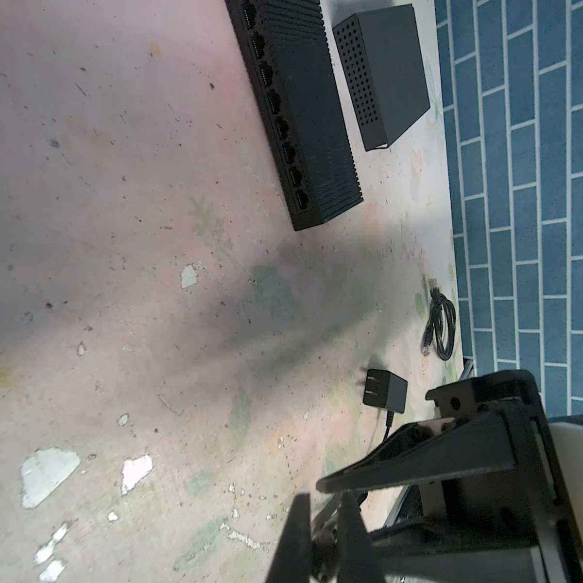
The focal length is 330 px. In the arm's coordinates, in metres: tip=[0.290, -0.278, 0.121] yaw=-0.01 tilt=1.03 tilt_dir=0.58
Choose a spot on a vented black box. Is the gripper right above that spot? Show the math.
Vented black box: at (280, 27)
Going straight down, the gripper lands at: (135, 437)
Error right in the image ≈ 0.067 m
Error up in the image ≈ 0.220 m
Image right, in the arm's axes = (cos(yaw), sin(yaw)) = (cos(-0.01), sin(-0.01)) = (1.000, -0.010)
Image up, in the arm's axes = (-sin(yaw), cos(yaw)) = (0.010, 1.000)
Move = error right × image right + error up × image up = 0.067 × (1.000, -0.010) + 0.220 × (0.010, 1.000) = (0.069, 0.219) m
Goal = tip + move = (0.290, -0.278) + (0.069, 0.219) = (0.359, -0.059) m
Length of the move = √(0.069² + 0.219²) = 0.230 m
Lined up (within 0.02 m)? 0.230 ≥ 0.02, so no
